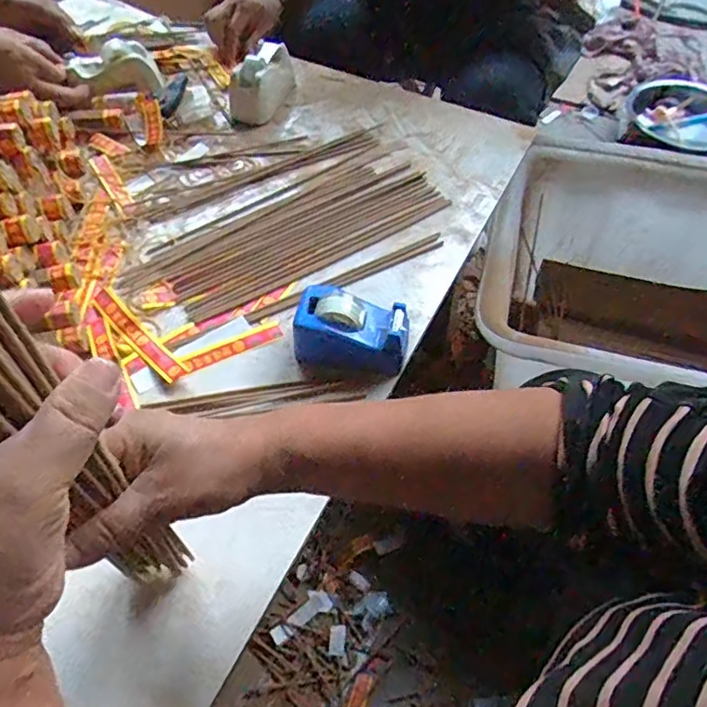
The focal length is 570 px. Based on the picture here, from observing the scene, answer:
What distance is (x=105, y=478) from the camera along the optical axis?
11.04 inches

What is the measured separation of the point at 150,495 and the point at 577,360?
534mm

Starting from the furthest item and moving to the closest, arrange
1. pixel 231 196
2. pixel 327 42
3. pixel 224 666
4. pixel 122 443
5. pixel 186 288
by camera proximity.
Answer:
pixel 327 42, pixel 231 196, pixel 186 288, pixel 224 666, pixel 122 443

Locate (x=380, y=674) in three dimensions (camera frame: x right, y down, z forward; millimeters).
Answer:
(36, 420, 763)

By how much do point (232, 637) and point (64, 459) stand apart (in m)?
0.25

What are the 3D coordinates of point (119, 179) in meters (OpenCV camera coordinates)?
(-0.271, -0.202, 0.651)

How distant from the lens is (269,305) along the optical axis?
55.5 centimetres

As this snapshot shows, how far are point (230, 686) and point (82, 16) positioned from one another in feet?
3.38

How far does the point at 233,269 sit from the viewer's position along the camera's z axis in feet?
1.92

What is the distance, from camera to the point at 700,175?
86.6 centimetres

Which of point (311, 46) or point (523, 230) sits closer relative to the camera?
point (523, 230)

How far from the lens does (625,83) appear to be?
1.50m

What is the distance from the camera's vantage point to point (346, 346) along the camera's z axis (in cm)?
48.9

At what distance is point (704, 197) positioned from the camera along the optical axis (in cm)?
88.6

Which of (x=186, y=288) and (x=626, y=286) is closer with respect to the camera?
(x=186, y=288)

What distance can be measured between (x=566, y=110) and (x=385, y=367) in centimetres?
126.1

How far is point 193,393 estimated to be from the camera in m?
0.50

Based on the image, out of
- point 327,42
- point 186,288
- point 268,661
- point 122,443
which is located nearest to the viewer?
point 122,443

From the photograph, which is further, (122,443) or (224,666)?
(224,666)

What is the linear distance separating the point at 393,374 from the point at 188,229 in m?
0.29

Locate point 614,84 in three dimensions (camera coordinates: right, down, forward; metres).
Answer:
(0.698, -0.722, 1.508)

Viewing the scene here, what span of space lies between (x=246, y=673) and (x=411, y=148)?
0.70 metres

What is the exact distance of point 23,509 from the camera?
0.591ft
